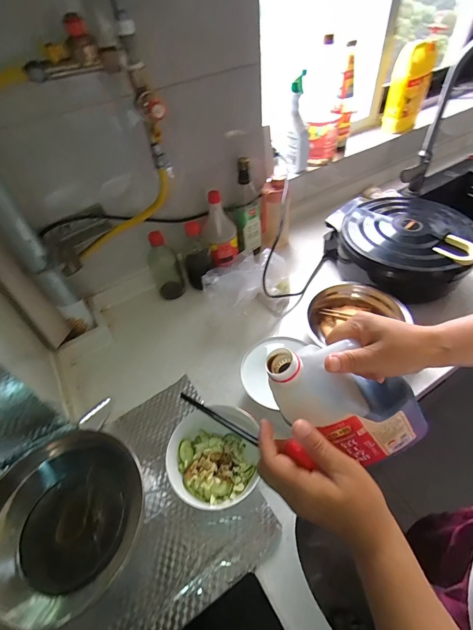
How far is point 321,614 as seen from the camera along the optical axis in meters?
0.43

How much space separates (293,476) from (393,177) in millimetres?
1115

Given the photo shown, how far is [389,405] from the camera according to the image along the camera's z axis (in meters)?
0.37

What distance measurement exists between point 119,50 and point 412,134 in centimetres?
91.3

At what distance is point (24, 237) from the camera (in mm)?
548

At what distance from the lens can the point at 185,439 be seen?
53.7cm

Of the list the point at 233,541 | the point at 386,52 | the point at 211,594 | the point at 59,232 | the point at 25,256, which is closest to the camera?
the point at 211,594

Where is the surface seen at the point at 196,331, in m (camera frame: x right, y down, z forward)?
(-0.100, 0.042, 0.801)

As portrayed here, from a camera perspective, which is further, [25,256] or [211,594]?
[25,256]

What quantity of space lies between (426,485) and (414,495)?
0.06 metres

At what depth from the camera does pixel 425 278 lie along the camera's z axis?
67.9 centimetres

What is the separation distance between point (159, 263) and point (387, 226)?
0.56m

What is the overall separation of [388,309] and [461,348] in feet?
1.33

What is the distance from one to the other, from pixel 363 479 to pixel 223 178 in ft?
2.49

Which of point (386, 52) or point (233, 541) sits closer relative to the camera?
point (233, 541)

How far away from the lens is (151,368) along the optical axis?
2.506ft

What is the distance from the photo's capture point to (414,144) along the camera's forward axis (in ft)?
3.33

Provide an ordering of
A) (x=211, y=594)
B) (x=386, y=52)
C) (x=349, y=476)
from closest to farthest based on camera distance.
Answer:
(x=349, y=476) < (x=211, y=594) < (x=386, y=52)

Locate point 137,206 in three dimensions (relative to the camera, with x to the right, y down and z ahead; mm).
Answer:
(-332, -364, 1061)

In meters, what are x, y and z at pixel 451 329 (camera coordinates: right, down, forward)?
(0.213, 0.014, 0.315)

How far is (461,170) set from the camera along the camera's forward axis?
1111 millimetres

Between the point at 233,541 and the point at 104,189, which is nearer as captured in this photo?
the point at 233,541

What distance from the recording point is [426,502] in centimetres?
117.1
